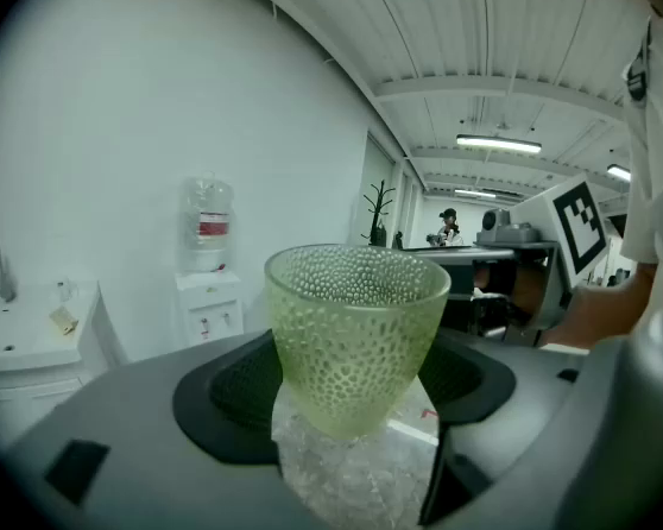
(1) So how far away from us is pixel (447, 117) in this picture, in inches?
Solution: around 65.8 in
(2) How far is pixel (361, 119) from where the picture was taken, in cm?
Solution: around 173.3 cm
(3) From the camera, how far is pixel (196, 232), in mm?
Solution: around 677 mm
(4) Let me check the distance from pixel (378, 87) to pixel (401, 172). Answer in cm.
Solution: around 203.4 cm
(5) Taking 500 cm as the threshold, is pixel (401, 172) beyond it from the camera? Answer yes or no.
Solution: no
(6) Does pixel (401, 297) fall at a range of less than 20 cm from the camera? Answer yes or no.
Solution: yes
